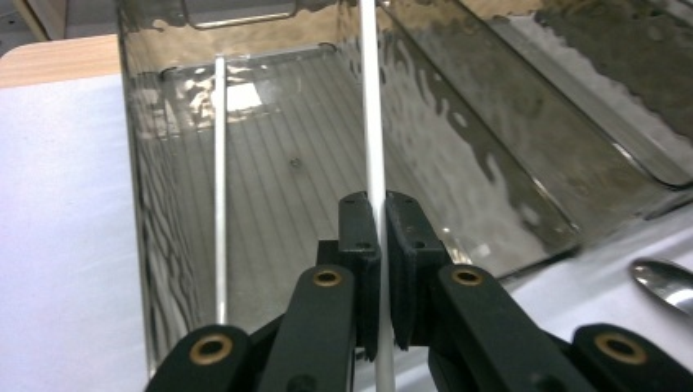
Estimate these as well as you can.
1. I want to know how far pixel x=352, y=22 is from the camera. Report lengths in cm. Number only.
28
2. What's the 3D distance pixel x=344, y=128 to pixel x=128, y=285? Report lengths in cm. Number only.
17
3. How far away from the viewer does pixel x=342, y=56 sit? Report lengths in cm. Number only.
31
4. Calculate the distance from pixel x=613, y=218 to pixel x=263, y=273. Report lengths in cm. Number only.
18
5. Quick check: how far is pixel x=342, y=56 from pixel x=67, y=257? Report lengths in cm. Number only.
24
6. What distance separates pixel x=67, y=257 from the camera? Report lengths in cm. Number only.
19
